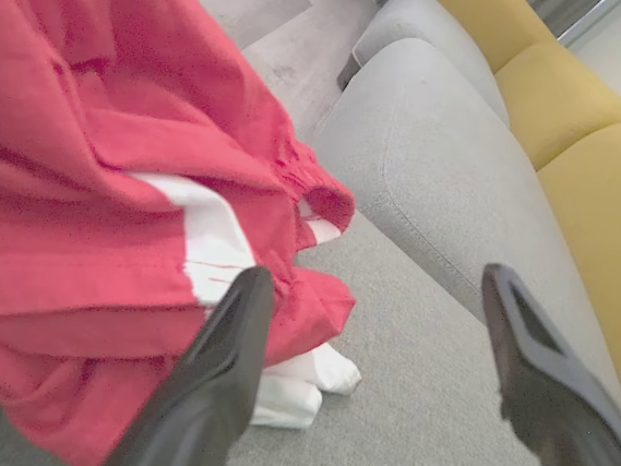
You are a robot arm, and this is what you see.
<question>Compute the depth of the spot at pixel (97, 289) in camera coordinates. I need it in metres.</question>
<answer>0.136 metres</answer>
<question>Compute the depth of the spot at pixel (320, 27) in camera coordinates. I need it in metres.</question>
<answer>2.067 metres</answer>
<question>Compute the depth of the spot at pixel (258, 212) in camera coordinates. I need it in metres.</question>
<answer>0.176 metres</answer>
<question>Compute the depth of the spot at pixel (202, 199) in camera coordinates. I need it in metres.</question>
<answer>0.158 metres</answer>
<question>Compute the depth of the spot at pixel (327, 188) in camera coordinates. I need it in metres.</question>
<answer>0.267 metres</answer>
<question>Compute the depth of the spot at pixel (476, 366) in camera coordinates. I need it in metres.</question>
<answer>0.377 metres</answer>
